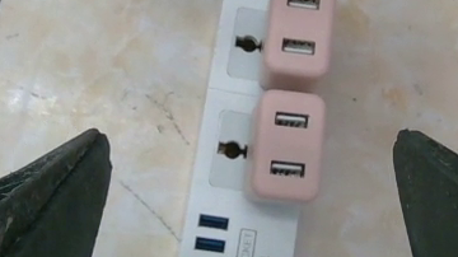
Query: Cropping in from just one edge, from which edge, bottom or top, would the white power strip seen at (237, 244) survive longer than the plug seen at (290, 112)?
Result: top
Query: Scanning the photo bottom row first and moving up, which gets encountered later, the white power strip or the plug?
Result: the plug
